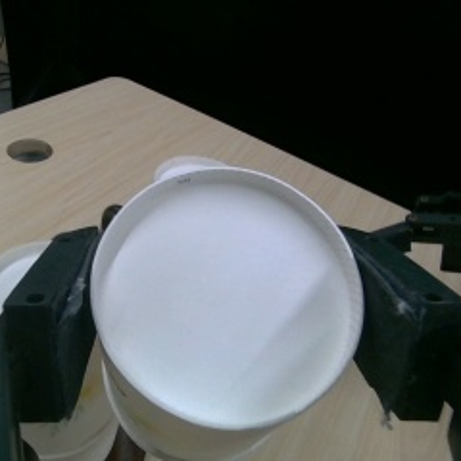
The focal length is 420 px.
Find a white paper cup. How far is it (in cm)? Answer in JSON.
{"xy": [227, 283], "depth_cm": 8.1}
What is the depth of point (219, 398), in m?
0.073
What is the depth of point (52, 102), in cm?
55.7
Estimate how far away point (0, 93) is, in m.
1.895
